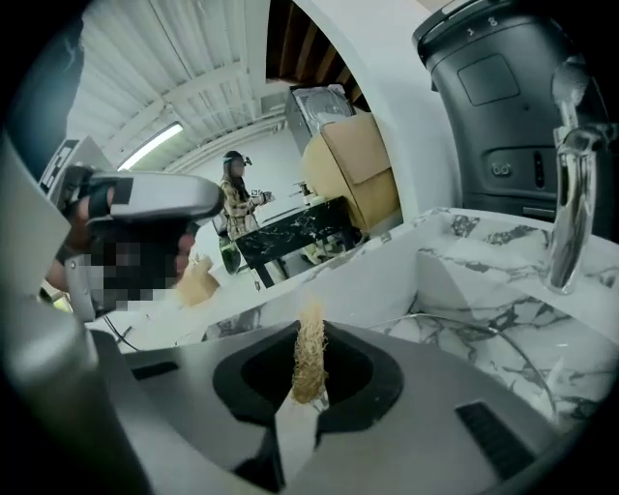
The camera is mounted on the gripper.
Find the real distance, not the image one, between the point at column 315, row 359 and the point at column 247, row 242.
555 mm.
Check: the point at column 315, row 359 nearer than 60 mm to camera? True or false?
False.
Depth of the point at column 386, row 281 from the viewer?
200 mm.
